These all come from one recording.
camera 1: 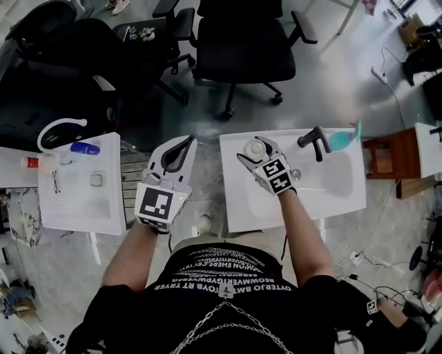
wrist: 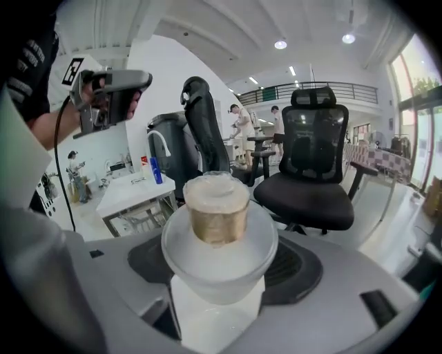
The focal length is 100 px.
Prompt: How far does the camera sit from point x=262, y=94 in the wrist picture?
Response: Around 5000 mm.

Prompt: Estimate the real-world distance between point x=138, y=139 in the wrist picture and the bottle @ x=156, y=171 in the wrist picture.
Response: Around 831 mm.

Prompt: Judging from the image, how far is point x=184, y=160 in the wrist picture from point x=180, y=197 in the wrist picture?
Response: Around 412 mm.

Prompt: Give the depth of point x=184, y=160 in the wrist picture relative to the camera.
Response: Around 1059 mm.

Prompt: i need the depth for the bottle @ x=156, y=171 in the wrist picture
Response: Around 636 mm.

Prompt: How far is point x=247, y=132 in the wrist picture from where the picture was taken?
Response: Around 2167 mm.

